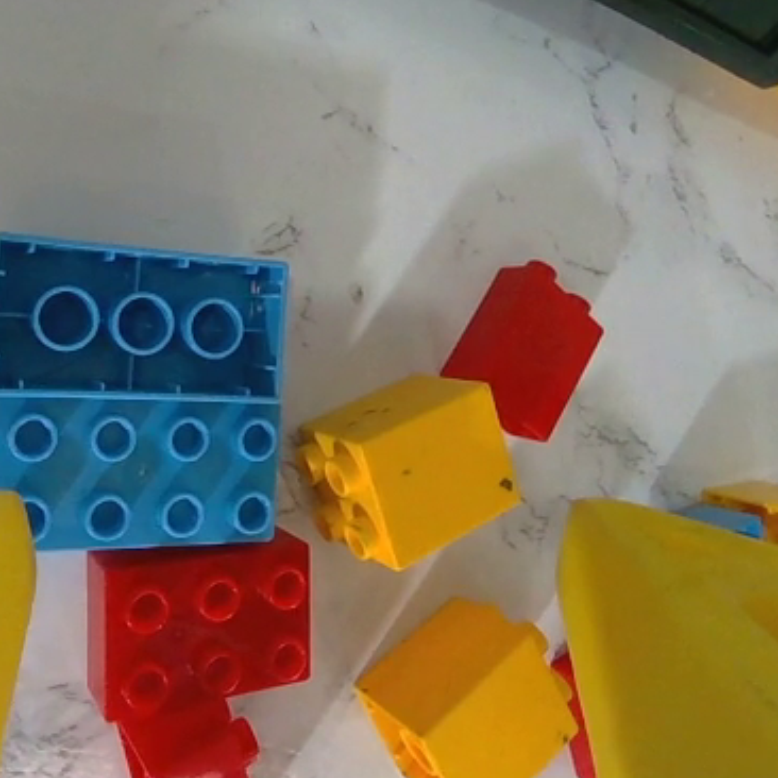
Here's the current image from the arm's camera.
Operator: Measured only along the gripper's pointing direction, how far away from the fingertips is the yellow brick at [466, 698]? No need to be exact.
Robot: About 0.05 meters
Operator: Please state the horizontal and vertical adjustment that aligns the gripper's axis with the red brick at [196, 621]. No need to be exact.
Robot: 0.02 meters left, 0.08 meters down
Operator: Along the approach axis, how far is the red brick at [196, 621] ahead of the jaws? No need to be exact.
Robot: About 0.05 meters
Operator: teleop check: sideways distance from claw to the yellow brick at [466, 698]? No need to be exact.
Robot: 0.04 meters right
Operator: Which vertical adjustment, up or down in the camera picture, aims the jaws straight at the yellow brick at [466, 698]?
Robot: Down
